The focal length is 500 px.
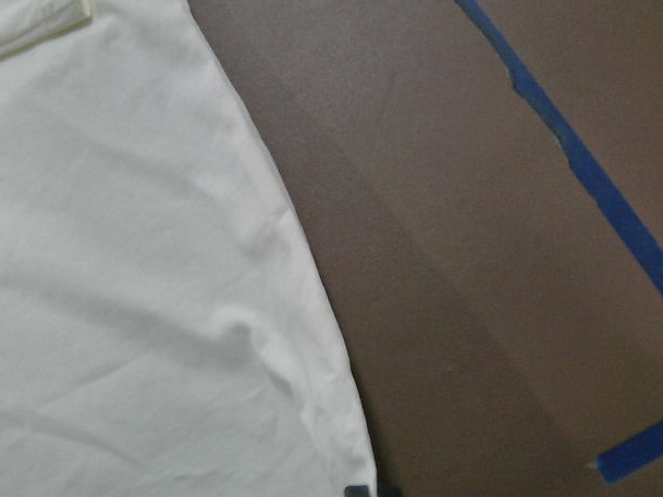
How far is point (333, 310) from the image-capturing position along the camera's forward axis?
208 mm

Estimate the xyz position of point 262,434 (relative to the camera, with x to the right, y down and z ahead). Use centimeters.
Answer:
(-2.7, 7.4, 20.2)

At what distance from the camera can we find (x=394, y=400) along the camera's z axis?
198 millimetres

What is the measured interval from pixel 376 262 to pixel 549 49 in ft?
0.385

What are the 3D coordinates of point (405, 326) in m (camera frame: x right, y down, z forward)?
(0.030, 0.031, 0.202)

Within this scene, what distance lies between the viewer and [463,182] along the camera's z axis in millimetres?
209

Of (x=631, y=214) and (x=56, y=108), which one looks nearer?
(x=631, y=214)

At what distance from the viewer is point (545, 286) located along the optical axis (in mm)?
197

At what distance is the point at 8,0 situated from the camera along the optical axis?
0.262 meters

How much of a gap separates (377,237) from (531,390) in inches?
3.29

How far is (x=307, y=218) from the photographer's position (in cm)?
21.7

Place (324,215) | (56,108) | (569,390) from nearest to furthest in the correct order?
(569,390), (324,215), (56,108)

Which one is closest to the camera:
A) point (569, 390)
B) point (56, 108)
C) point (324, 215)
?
point (569, 390)

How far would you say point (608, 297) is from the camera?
0.631 ft

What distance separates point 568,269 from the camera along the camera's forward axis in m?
0.196

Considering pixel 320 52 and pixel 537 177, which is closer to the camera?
pixel 537 177

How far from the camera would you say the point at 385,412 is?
0.648ft

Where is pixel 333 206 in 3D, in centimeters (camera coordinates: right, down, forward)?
(0.1, -1.8, 21.6)

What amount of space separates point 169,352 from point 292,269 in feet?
0.209

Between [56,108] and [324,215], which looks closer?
[324,215]

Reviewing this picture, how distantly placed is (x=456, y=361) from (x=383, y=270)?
4.6 cm

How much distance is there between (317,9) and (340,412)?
180 millimetres

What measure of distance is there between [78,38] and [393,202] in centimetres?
17.9
